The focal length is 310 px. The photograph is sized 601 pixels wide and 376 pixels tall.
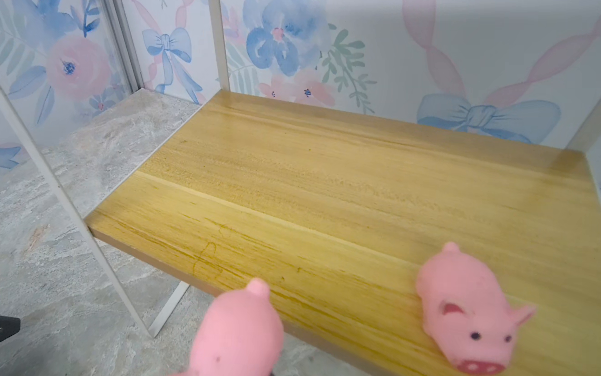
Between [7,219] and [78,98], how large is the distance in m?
0.329

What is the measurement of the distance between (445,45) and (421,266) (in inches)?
14.44

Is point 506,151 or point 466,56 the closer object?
point 506,151

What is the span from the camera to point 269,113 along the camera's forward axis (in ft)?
0.961

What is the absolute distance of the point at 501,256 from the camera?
192mm

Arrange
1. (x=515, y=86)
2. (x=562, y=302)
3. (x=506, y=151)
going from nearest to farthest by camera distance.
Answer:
(x=562, y=302) → (x=506, y=151) → (x=515, y=86)

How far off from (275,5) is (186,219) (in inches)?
16.69

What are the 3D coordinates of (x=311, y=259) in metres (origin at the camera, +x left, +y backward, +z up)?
(-0.004, -0.177, -0.038)

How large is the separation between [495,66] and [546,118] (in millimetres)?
83

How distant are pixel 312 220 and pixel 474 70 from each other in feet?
1.174

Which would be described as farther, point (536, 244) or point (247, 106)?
point (247, 106)

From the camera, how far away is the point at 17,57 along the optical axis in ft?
1.569

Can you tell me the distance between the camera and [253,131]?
0.887ft

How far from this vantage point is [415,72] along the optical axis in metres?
0.481

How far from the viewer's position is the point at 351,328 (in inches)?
5.95

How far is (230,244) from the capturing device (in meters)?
0.179

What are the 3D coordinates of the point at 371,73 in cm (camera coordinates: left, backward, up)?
(-9.5, -50.3, 15.5)

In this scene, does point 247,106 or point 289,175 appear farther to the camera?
point 247,106

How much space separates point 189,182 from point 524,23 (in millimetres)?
403

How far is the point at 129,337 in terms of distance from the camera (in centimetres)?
28.2

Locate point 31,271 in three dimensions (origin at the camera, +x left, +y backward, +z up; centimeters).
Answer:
(34.3, -31.9, -9.9)

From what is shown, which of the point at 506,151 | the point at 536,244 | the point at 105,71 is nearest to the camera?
the point at 536,244

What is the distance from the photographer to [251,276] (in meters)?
0.164
